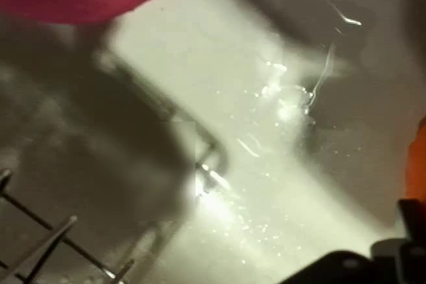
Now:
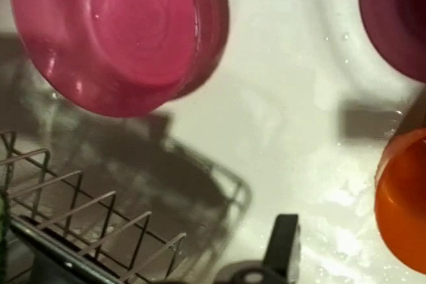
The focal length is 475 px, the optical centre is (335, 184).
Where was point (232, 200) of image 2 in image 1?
[197, 165]
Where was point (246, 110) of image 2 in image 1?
[248, 43]
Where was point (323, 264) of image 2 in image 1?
hidden
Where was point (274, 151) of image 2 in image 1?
[278, 113]
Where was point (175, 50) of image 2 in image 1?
out of view
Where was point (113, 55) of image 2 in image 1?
out of view
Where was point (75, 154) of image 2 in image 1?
out of view
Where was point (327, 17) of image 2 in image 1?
out of view
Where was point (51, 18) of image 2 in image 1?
out of view
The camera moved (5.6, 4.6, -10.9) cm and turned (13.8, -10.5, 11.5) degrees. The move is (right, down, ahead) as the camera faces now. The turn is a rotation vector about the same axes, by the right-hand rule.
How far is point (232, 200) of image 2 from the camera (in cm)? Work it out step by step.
Same point in image 1: (197, 165)
Lens distortion: small
Without the rotation = (197, 165) rotated by (-13.8, 10.5, -11.5) degrees = (296, 298)
Shift in y = 298 - 200 = 98 px
Pixels from centre = 298 - 184 = 114 px
Depth = (focal length × move down - pixels from centre × move ahead) / shift = (475 × 4.6 - 114 × (-10.9)) / 98 = (2185 - (-1242.6)) / 98 = 3427.6 / 98 = 35.0 cm
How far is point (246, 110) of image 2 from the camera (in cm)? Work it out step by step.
Same point in image 1: (248, 43)
Lens distortion: small
Without the rotation = (248, 43) rotated by (-13.8, 10.5, -11.5) degrees = (324, 173)
Shift in x = 324 - 246 = 78 px
Pixels from centre = 324 - 335 = -11 px
Depth = (focal length × move right - pixels from centre × move ahead) / shift = (475 × 5.6 - (-11) × (-10.9)) / 78 = (2660 - 119.9) / 78 = 2540.1 / 78 = 32.6 cm
